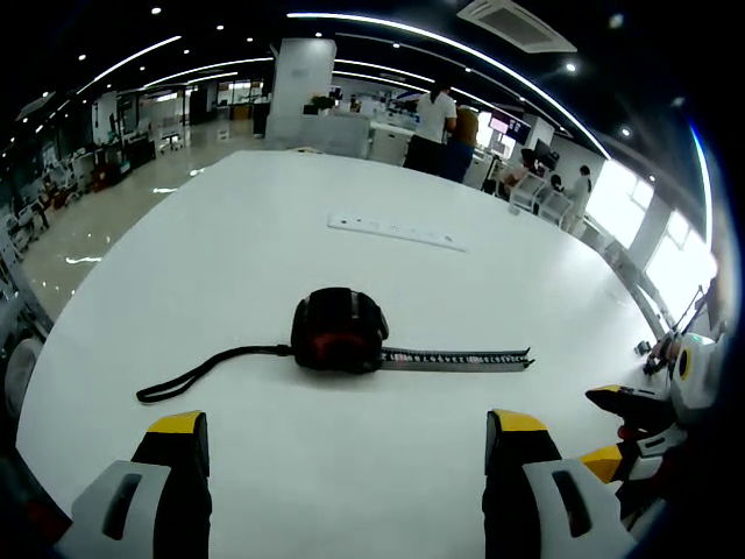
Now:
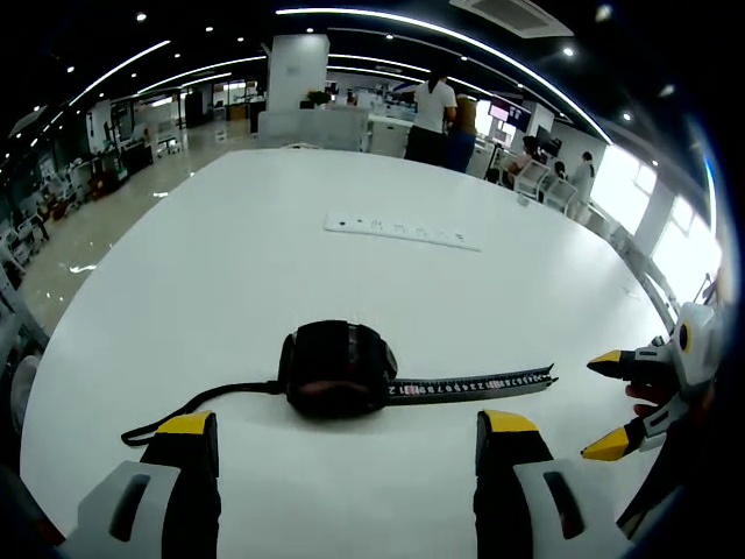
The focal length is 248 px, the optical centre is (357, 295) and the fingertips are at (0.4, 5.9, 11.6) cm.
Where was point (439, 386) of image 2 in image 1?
[424, 356]
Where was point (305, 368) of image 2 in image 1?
[316, 325]
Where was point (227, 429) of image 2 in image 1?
[240, 385]
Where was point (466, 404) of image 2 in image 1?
[448, 374]
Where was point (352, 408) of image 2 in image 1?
[351, 367]
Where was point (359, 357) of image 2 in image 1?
[359, 317]
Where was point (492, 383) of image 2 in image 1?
[472, 359]
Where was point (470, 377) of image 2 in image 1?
[453, 352]
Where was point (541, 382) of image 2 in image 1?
[518, 363]
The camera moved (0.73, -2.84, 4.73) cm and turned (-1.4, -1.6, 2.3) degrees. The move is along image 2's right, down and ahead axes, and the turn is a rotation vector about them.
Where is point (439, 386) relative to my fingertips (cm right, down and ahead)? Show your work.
Match in image 1: (424, 356)
Lens distortion: too large to triangulate
Depth by eye ≈ 22.3 cm
Right of the camera ≈ 8.0 cm
Down from the camera ≈ 8.9 cm
Offset = (right, down, depth) − fingertips = (8.0, 8.9, 22.3) − (0.4, 5.9, 11.6) = (7.6, 3.0, 10.7) cm
Between the fingers? no
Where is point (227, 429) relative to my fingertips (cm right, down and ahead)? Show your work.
Match in image 1: (240, 385)
Lens distortion: too large to triangulate
Depth by eye ≈ 17.2 cm
Right of the camera ≈ -11.4 cm
Down from the camera ≈ 11.7 cm
Offset = (right, down, depth) − fingertips = (-11.4, 11.7, 17.2) − (0.4, 5.9, 11.6) = (-11.8, 5.8, 5.6) cm
Between the fingers? no
